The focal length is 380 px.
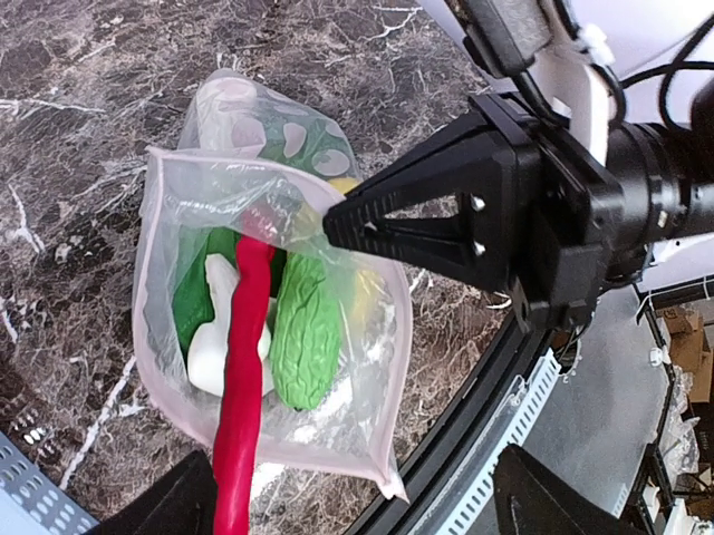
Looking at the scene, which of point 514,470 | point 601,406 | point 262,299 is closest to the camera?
point 514,470

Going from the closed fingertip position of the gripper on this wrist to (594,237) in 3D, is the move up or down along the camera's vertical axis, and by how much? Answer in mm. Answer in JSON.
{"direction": "up", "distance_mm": 64}

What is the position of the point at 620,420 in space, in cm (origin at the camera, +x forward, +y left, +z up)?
(50.9, -47.3, -26.3)

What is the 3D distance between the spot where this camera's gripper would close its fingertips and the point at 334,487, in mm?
237

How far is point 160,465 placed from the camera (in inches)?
9.30

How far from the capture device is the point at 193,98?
296mm

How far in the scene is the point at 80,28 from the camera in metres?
0.27

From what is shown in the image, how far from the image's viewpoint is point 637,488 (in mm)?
513

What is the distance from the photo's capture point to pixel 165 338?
167 millimetres

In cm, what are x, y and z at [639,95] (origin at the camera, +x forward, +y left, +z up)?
(44.5, -46.9, 27.9)

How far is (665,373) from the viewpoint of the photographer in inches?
25.31

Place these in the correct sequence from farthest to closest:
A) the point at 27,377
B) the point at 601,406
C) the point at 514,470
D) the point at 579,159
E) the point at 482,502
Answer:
the point at 601,406, the point at 482,502, the point at 27,377, the point at 579,159, the point at 514,470

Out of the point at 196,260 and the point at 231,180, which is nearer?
the point at 231,180

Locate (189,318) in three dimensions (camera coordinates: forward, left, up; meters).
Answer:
(0.225, 0.099, -0.031)

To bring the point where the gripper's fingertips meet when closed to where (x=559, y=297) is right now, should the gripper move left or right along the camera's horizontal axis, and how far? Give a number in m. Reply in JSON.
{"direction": "right", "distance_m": 0.071}

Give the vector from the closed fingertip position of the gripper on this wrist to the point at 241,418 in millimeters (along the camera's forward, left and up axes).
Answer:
(64, 49, -12)

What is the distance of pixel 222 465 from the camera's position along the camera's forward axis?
14.5 centimetres

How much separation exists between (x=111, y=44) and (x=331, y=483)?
46.4cm

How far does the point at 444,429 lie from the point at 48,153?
44.6 cm

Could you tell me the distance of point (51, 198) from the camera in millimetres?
241

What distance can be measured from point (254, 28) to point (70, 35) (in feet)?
0.67

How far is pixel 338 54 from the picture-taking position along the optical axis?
1.342 ft

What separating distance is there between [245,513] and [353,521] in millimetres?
193

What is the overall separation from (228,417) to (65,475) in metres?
0.18

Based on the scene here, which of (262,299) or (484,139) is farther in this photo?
(262,299)

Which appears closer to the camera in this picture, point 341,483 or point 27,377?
point 27,377

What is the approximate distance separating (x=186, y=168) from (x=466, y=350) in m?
0.34
